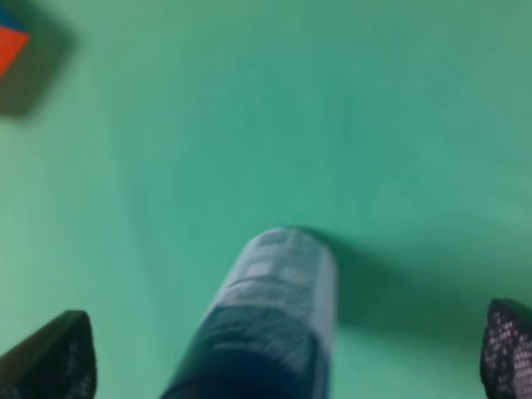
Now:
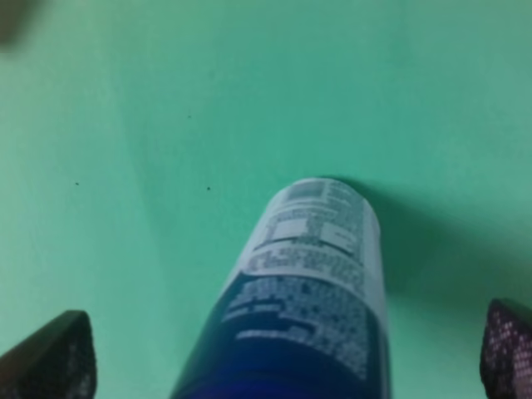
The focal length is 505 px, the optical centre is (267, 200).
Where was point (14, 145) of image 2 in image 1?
[24, 201]
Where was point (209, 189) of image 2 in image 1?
[193, 237]
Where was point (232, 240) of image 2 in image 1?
[214, 281]
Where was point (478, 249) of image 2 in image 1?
[420, 286]
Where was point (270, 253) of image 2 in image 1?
[240, 289]
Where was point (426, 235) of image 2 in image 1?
[378, 275]
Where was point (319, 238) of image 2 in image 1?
[279, 277]
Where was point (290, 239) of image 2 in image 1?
[256, 278]
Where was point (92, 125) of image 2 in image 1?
[94, 183]
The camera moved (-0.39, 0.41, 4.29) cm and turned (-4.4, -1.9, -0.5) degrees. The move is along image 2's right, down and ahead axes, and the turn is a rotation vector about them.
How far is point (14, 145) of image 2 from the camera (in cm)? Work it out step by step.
Match in image 1: (24, 201)
Lens distortion: small
Corrected for the turn = (24, 201) rotated by (4.4, 1.9, 0.5) degrees = (44, 160)
Parallax in x = 44 - 14 = 30 px
Pixels from centre = 44 - 267 = -223 px
Depth = (focal length * move right - pixels from centre * move ahead) / parallax = (505 * (-0.39) - (-223) * 4.29) / 30 = (-196.95 - (-956.67)) / 30 = 759.72 / 30 = 25.3 cm
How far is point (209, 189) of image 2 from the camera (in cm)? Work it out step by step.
Match in image 1: (193, 237)
Lens distortion: small
Corrected for the turn = (193, 237) rotated by (4.4, 1.9, 0.5) degrees = (210, 198)
Parallax in y = 198 - 189 = 9 px, too small to triangulate
Estimated depth ≈ 24.4 cm
